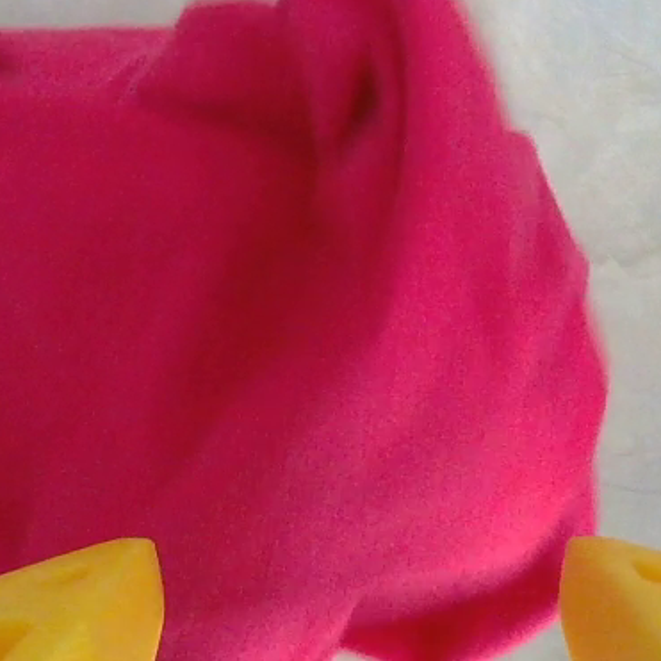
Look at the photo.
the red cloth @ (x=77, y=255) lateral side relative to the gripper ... Left
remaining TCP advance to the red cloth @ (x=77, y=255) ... 3.8 in
